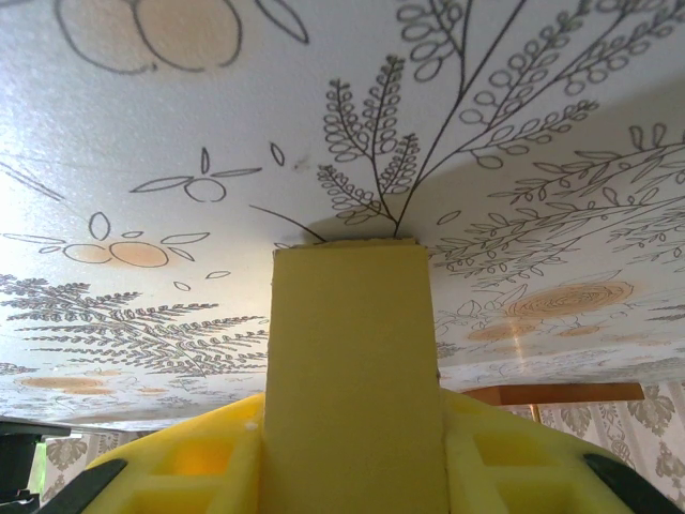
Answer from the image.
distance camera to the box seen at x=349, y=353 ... 7 centimetres
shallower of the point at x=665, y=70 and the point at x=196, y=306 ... The point at x=665, y=70
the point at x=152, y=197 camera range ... 7 centimetres
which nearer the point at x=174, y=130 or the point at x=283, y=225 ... The point at x=174, y=130
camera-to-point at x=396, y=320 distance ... 8 centimetres
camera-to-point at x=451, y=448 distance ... 7 centimetres
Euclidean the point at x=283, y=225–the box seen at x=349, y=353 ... 3 centimetres
